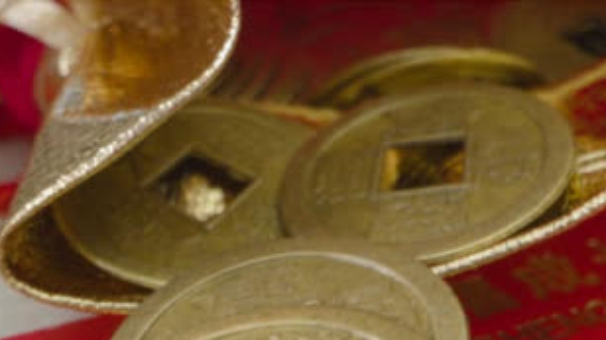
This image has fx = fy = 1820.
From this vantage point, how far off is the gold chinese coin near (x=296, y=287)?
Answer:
12.2cm
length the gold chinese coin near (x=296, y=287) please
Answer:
2.2cm
